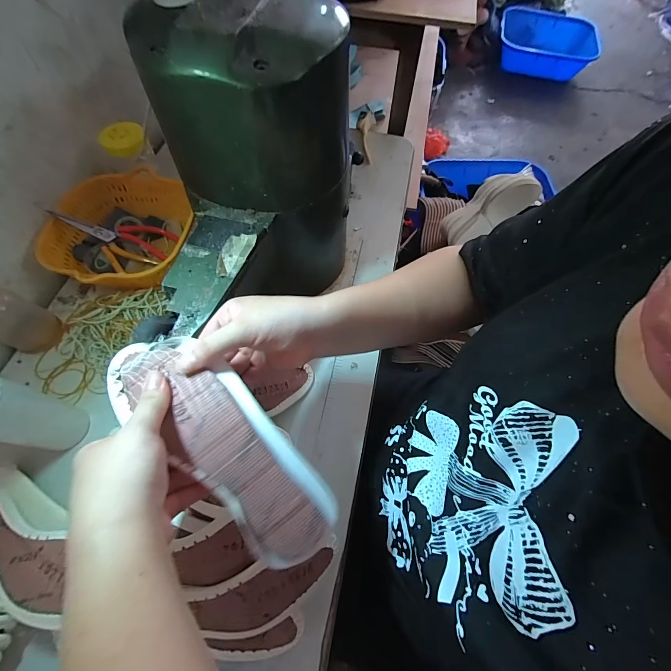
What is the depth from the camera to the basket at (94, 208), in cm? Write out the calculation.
Edge pixels: (41, 228), (190, 228)
True span across the view ≈ 24.5 cm
Apparent span = 190 - 41 = 149 px
Focal length ≈ 330 px
Depth = focal length × true span / apparent span = 330 × 24.5 / 149 = 54.3 cm
